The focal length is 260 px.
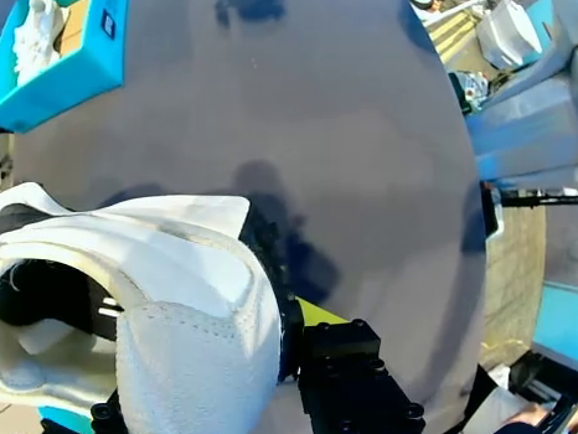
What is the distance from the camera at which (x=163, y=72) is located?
0.367 meters

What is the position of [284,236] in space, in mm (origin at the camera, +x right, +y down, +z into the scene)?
(-6, 29, 395)

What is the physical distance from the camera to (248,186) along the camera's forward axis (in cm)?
38.7

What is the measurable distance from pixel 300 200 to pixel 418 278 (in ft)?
0.842

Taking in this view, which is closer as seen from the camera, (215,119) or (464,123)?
(215,119)

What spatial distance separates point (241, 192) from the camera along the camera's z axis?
0.386 metres

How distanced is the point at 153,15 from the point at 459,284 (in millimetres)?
820

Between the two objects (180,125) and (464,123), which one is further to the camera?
(464,123)

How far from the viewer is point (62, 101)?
1.015 feet

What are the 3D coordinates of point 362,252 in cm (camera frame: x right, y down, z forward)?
(11.9, 5.7, 40.8)

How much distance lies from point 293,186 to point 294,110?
0.121m

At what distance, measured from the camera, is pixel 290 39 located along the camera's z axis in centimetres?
38.9

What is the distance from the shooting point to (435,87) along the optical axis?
1.379ft

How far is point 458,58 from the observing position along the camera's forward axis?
1.279 meters

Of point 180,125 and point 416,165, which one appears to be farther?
point 416,165

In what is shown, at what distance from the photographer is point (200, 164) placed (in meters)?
0.379

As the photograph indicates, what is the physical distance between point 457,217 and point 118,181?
0.609 meters
